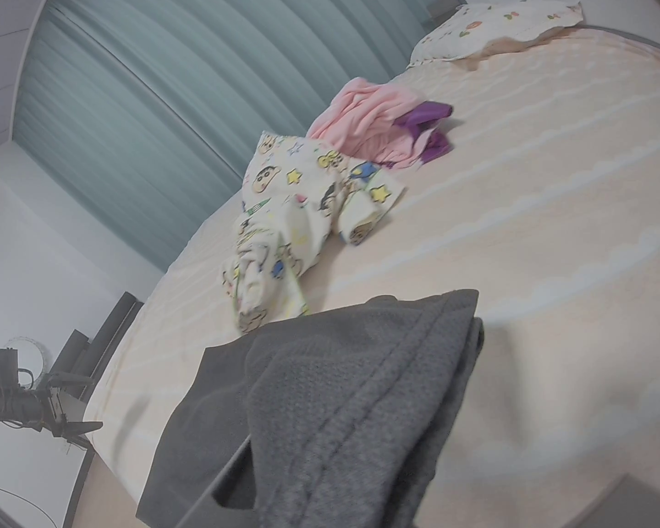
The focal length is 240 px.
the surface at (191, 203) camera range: 70 in
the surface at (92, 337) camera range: 63 in
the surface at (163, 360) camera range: 14 in
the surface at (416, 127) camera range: 12 in
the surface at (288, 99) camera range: 52 in
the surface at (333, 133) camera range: 13 in
